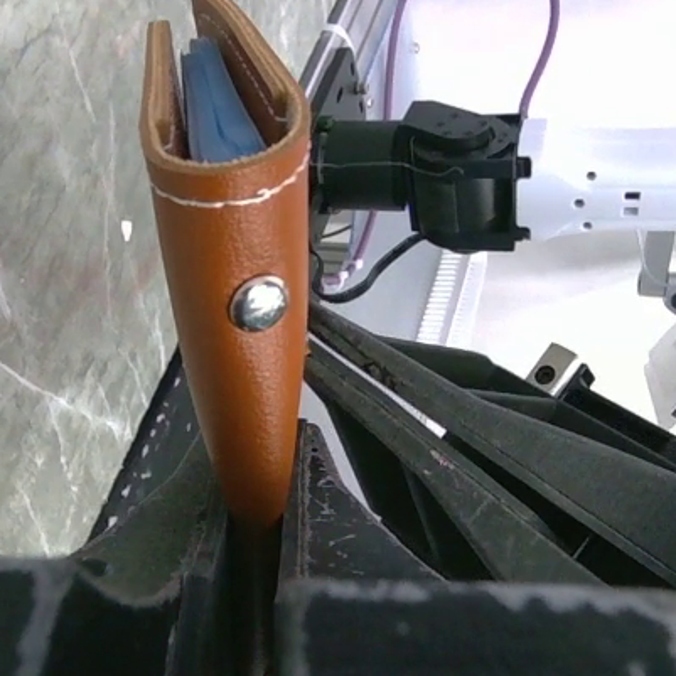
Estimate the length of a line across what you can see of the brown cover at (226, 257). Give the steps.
Real size: about 1.5 cm
Endpoints: (164, 257), (307, 257)
Apparent size = 307 - 164 = 143 px
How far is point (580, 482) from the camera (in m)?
0.148
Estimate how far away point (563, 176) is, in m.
0.426
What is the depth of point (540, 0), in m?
0.676
